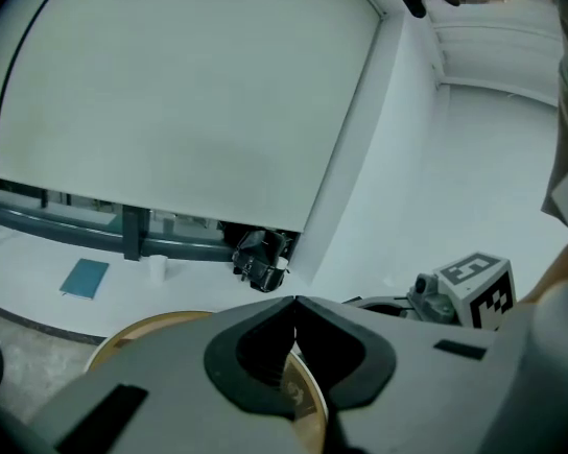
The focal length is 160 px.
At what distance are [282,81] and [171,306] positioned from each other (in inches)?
40.42

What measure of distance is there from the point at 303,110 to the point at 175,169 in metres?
0.62

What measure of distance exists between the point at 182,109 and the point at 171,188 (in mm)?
296

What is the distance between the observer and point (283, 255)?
32.41 inches

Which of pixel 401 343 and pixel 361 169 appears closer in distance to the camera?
pixel 401 343

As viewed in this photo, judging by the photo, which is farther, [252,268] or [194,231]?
[194,231]

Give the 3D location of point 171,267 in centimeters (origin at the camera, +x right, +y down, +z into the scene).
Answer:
(-54.5, 19.9, 67.5)

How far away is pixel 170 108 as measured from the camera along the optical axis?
410mm

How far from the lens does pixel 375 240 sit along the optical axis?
3.726 ft

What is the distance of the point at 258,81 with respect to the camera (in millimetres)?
503

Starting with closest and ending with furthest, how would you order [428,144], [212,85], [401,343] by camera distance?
[401,343], [212,85], [428,144]

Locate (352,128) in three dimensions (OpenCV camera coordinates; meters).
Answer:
(0.391, -0.571, 0.772)

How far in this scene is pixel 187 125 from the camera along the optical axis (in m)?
0.47

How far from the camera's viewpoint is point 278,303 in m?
0.10

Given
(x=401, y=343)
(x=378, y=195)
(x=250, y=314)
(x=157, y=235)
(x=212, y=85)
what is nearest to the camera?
(x=401, y=343)

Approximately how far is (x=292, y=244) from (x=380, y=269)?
1.09 meters

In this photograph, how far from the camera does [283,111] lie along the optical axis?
0.61m

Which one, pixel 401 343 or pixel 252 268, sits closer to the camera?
pixel 401 343

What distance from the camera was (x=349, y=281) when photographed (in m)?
1.19

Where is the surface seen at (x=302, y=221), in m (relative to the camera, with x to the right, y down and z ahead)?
(0.109, -0.031, 0.938)

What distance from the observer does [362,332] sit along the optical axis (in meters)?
0.06

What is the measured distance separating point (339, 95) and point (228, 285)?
1.18 m

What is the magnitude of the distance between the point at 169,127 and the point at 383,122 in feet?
3.33
